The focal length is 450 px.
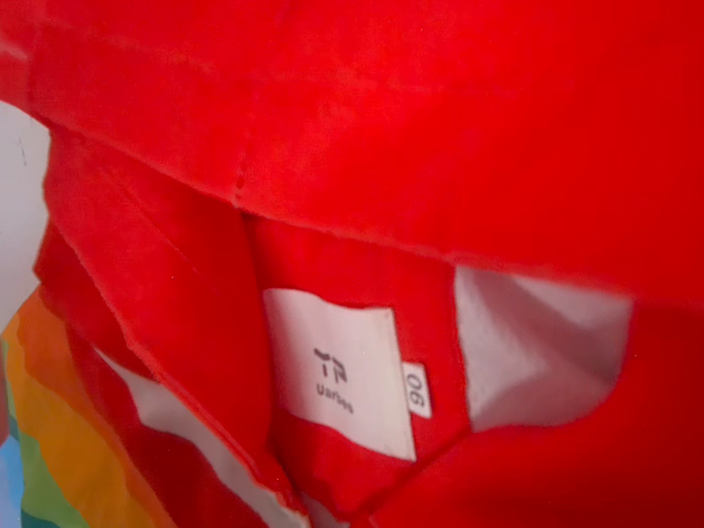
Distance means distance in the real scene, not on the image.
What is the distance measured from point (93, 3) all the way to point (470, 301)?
0.096 meters

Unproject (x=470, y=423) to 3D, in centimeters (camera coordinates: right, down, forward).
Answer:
(2.3, 2.8, 7.9)

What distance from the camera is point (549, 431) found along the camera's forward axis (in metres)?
0.068

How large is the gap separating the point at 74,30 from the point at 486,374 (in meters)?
0.109

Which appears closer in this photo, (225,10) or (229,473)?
(225,10)

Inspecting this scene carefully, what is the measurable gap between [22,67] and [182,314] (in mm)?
68

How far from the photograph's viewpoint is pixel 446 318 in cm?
7.9

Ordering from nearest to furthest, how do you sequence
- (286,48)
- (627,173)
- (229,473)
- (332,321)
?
(627,173) → (286,48) → (332,321) → (229,473)

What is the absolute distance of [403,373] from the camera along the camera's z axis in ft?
0.293

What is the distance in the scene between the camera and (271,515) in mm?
122

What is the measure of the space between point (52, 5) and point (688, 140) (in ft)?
0.422

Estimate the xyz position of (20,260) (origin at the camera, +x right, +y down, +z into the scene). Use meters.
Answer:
(-0.201, 0.001, 0.309)

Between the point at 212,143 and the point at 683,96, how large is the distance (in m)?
0.070

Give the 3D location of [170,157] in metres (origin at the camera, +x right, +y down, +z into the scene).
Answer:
(-0.033, -0.018, 0.092)

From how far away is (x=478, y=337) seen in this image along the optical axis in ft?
0.245

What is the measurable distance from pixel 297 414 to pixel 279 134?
0.224 feet

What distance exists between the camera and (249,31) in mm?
78

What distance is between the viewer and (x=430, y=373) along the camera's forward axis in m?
0.084

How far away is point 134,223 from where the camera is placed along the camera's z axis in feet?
0.357

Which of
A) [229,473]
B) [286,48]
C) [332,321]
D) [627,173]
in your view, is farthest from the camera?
[229,473]

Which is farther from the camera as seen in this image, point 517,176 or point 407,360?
point 407,360

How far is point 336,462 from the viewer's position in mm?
106

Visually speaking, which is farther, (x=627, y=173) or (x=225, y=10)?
(x=225, y=10)
